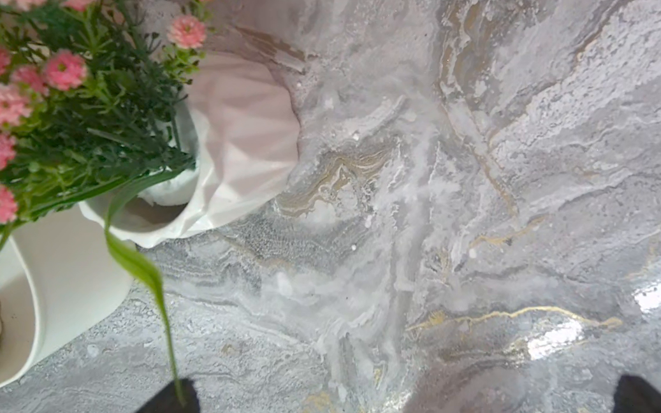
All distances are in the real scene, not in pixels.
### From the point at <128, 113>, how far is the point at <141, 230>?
around 6.9 cm

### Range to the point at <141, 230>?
around 22.1 cm

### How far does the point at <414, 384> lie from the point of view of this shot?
around 27.1 cm

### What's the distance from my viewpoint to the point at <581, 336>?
around 22.3 cm

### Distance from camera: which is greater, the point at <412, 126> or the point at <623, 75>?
the point at <412, 126>

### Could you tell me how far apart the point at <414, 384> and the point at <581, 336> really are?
around 10.3 cm

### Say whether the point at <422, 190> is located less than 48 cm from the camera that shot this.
yes

